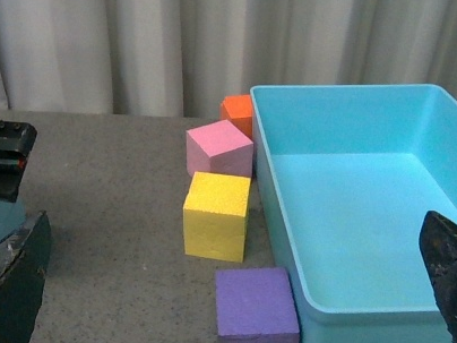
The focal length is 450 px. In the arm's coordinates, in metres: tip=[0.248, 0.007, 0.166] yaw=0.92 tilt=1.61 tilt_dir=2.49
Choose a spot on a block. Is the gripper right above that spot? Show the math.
Block: at (258, 326)
Going straight down, the gripper lands: below the image
Offset right in the image ≈ 0.035 m
Offset up in the image ≈ 0.139 m
Image right, in the arm's axes = (cos(yaw), sin(yaw)) = (cos(0.92), sin(0.92)) = (0.606, 0.796)
Image up, in the arm's axes = (-sin(yaw), cos(yaw)) = (-0.796, 0.606)
Move = offset right · image right + offset up · image up = 0.035 · (0.606, 0.796) + 0.139 · (-0.796, 0.606) = (-0.089, 0.112) m
New position = tip + move = (0.248, 0.007) + (-0.089, 0.112) = (0.159, 0.119) m
Distance to move = √((-0.089)² + 0.112²) = 0.143 m
Lined up (within 0.02 m)? 0.143 ≥ 0.02, so no
